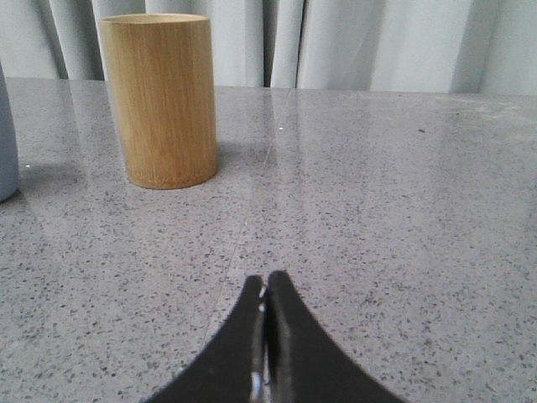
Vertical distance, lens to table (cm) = 15.3
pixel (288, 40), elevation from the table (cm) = 7.0
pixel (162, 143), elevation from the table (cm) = 4.1
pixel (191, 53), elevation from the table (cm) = 10.5
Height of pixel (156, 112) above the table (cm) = 6.6
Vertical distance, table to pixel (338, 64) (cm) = 3.6
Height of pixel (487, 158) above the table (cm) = 0.0
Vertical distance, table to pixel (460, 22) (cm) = 10.0
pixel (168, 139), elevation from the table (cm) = 4.4
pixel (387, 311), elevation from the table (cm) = 0.0
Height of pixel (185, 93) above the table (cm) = 7.8
